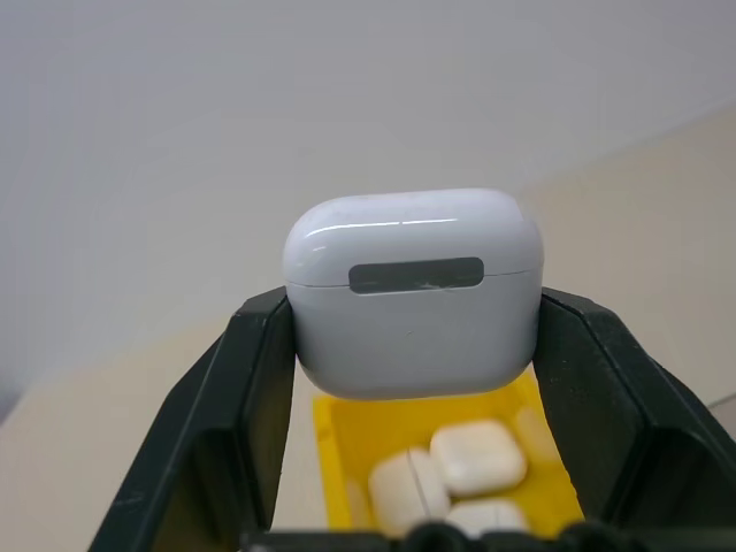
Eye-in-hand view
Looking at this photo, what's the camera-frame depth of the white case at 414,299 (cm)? 8.5
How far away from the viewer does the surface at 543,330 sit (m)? 0.089
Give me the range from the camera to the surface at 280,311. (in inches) 3.3
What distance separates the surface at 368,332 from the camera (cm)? 8.7
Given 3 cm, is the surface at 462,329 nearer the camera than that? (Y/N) N
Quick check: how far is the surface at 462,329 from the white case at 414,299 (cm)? 1.1
